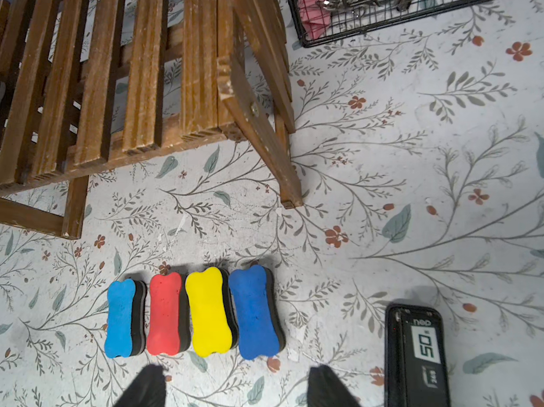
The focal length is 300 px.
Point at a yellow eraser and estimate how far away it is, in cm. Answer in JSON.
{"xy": [206, 285], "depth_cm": 27.9}
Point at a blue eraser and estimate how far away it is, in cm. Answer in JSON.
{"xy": [250, 283], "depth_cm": 26.1}
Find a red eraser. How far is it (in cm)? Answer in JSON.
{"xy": [168, 340], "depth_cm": 27.7}
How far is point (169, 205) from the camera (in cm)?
34.8
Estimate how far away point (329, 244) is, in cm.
26.7
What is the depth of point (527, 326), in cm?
20.3
